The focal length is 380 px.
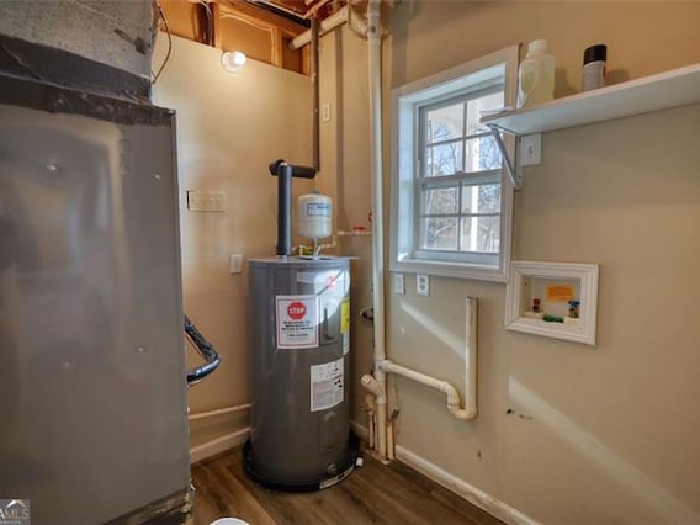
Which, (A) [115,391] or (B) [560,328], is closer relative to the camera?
(A) [115,391]

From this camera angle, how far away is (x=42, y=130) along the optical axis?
596mm

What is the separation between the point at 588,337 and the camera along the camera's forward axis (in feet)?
4.69

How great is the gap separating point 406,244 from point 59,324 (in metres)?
1.72

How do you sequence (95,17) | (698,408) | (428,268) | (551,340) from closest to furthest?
(95,17)
(698,408)
(551,340)
(428,268)

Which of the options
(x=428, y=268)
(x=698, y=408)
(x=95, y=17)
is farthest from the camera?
(x=428, y=268)

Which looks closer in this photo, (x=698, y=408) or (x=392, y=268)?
(x=698, y=408)

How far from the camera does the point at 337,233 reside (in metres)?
2.44

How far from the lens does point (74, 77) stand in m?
0.66

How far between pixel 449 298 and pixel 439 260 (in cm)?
23

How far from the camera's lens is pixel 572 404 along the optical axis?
4.95ft

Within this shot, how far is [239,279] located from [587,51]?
1997 millimetres

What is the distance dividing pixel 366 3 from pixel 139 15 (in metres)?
1.76

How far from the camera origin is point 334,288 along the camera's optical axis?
204 centimetres

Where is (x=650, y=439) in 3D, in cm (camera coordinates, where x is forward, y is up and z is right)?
(134, -62, 105)

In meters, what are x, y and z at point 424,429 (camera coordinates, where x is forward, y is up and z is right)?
(2.07, -0.91, 0.41)

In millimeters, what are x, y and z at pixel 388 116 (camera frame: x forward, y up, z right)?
(2111, 811, 215)

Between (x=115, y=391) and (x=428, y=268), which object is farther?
(x=428, y=268)

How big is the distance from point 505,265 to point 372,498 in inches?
52.2

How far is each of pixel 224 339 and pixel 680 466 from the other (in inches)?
84.2

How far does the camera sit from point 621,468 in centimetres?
140

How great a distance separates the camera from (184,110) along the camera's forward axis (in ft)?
6.79

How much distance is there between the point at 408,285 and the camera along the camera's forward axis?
209 centimetres
